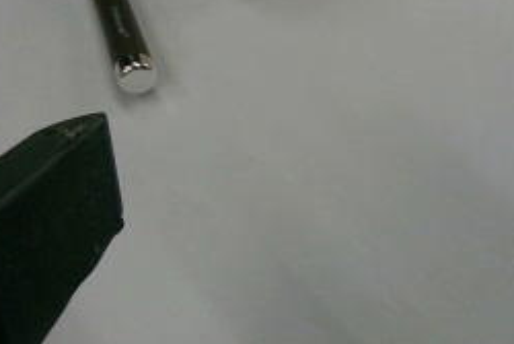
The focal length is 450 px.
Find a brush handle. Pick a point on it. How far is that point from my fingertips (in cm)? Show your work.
Where the fingertips would meet: at (341, 161), depth ≈ 11.2 cm
Brush handle: at (128, 50), depth ≈ 21.5 cm
Forward = object depth - fingertip depth = 21.5 - 11.2 = 10.3 cm
Right of the fingertips ≈ -9.4 cm
Down from the fingertips ≈ -4.7 cm
Straight-line distance = √(forward² + right² + down²) = √(10.3² + (-9.4)² + (-4.7)²) = 14.7 cm
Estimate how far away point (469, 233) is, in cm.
19.2
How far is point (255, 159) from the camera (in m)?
0.208
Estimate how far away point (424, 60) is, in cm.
25.8
